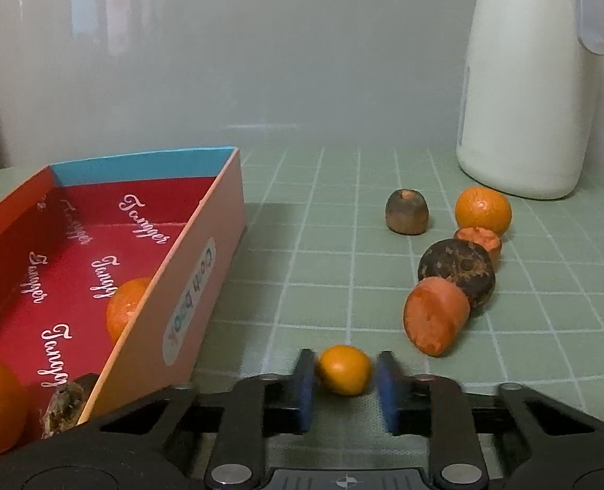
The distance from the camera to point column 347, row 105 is 430mm.
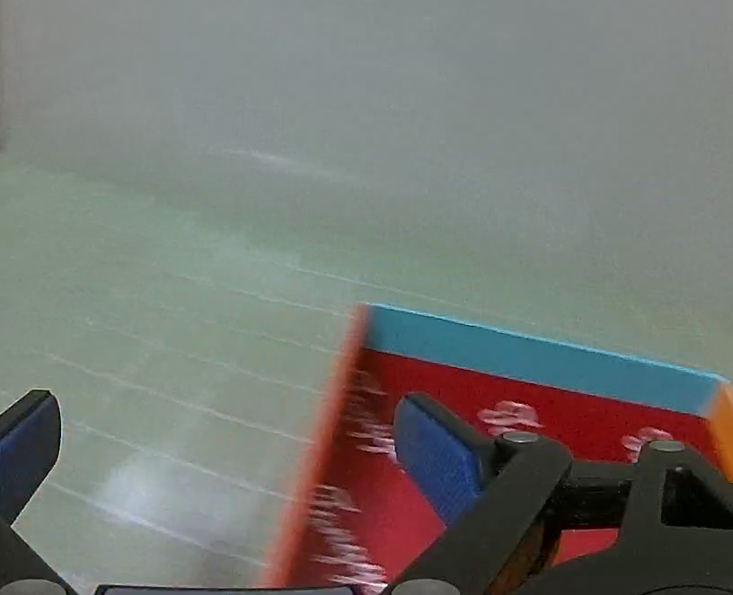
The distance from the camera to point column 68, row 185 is 450mm.
